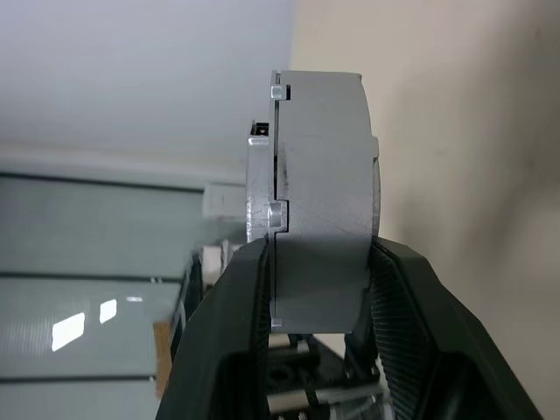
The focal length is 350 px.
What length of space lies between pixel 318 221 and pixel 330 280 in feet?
0.055

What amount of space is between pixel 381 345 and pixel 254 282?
3.8 cm

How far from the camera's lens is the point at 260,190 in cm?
9.9

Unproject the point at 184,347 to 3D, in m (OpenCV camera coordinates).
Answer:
(-0.016, 0.024, 0.060)

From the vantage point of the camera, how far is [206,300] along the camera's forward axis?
6.8cm

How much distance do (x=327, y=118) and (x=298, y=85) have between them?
0.015 metres

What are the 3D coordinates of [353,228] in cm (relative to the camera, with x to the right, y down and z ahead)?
(2.0, 0.5, 9.0)

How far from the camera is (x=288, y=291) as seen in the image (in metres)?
0.095

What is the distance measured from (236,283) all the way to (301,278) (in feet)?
0.093

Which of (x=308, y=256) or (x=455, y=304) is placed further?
(x=308, y=256)

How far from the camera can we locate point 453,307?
2.56 inches

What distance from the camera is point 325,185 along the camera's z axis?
9.1 centimetres

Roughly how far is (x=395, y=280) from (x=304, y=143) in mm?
43

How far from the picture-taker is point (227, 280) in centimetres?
7.1

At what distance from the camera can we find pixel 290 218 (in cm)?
9.0

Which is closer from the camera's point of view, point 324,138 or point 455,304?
point 455,304

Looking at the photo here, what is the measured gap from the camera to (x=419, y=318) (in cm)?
6.5

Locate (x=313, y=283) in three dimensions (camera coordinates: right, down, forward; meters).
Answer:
(0.010, 0.020, 0.094)

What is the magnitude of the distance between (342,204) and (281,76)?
0.045 m

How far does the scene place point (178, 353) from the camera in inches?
2.36
